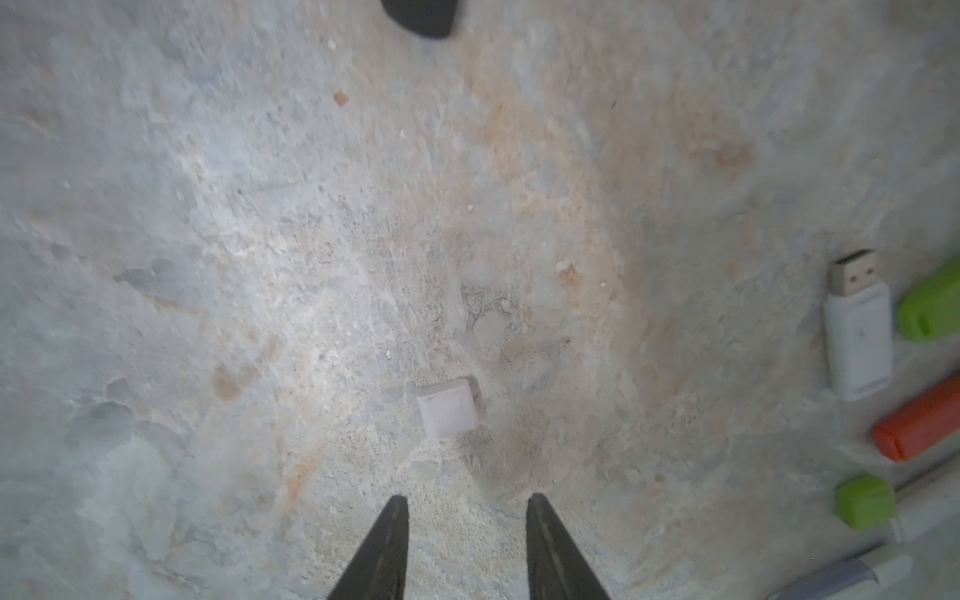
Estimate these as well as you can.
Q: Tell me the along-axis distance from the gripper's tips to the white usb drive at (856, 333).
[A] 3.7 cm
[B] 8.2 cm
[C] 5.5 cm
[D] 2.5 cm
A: [C] 5.5 cm
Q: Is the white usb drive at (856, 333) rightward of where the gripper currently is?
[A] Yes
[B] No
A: [A] Yes
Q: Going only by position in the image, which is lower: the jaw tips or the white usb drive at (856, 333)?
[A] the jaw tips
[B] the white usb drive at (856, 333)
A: [A] the jaw tips
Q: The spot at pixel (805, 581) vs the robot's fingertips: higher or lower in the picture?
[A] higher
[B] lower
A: [B] lower
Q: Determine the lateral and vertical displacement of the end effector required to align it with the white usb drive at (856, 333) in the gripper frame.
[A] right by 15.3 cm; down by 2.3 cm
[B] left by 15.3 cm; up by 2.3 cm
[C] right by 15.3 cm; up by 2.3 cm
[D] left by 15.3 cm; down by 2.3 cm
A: [C] right by 15.3 cm; up by 2.3 cm
